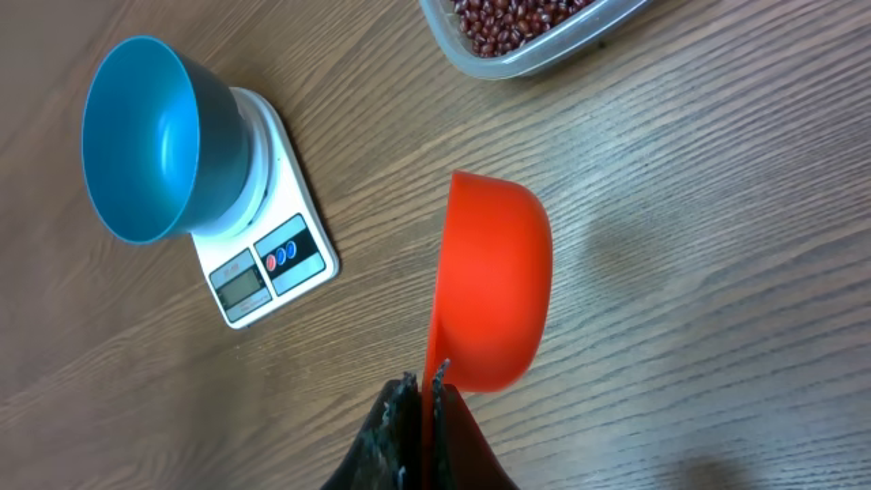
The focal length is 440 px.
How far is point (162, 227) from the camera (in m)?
0.40
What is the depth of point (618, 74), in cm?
28.5
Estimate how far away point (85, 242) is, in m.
0.59
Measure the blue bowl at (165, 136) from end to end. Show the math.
Physical size ≈ 16.3 cm
Edges: (132, 39), (187, 231)
Size in the image = √((187 − 132)² + (231 − 39)²) = 200 px
